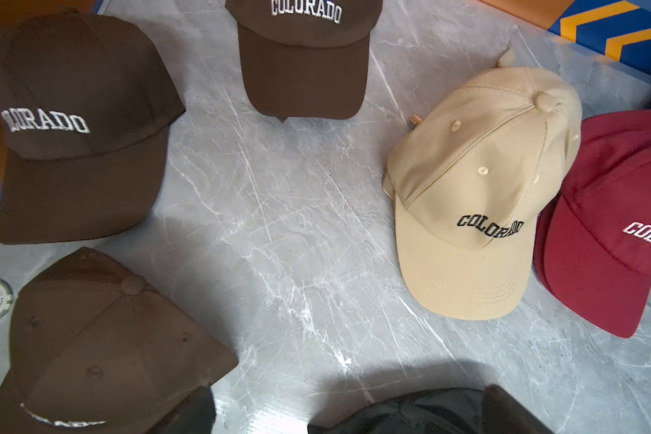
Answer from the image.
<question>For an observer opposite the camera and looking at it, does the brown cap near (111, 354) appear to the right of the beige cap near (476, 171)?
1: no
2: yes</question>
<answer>2</answer>
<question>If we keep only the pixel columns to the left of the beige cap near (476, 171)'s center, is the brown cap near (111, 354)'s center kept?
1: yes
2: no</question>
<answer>1</answer>
